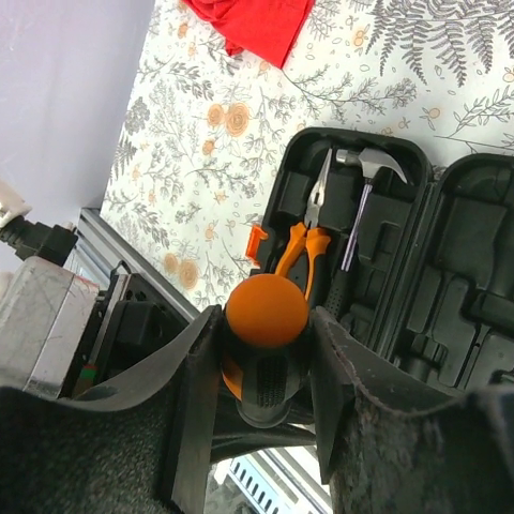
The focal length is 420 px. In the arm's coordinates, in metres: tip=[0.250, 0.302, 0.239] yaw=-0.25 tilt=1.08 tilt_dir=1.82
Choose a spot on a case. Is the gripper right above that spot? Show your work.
Case: at (480, 270)
Spot straight below the gripper: (458, 290)
Error right in the image ≈ 0.013 m
Error up in the image ≈ 0.015 m
Image right, in the arm's axes = (cos(yaw), sin(yaw)) = (cos(-0.25), sin(-0.25)) = (0.969, -0.247)
Image up, in the arm's axes = (-sin(yaw), cos(yaw)) = (0.247, 0.969)
Move = error right · image right + error up · image up = 0.013 · (0.969, -0.247) + 0.015 · (0.247, 0.969) = (0.016, 0.011) m
New position = tip + move = (0.250, 0.302) + (0.016, 0.011) = (0.266, 0.313) m
Length of the move = √(0.016² + 0.011²) = 0.019 m
Lined up (within 0.02 m)? 0.019 < 0.02, so yes
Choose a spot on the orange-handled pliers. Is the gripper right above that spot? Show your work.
Orange-handled pliers: at (311, 238)
Spot straight below the gripper: (458, 290)
Error right in the image ≈ -0.127 m
Error up in the image ≈ 0.043 m
Image right, in the arm's axes = (cos(yaw), sin(yaw)) = (cos(-0.25), sin(-0.25)) = (0.969, -0.247)
Image up, in the arm's axes = (-sin(yaw), cos(yaw)) = (0.247, 0.969)
Move = error right · image right + error up · image up = -0.127 · (0.969, -0.247) + 0.043 · (0.247, 0.969) = (-0.112, 0.073) m
New position = tip + move = (0.250, 0.302) + (-0.112, 0.073) = (0.138, 0.375) m
Length of the move = √((-0.112)² + 0.073²) = 0.134 m
Lined up (within 0.02 m)? 0.134 ≥ 0.02, so no
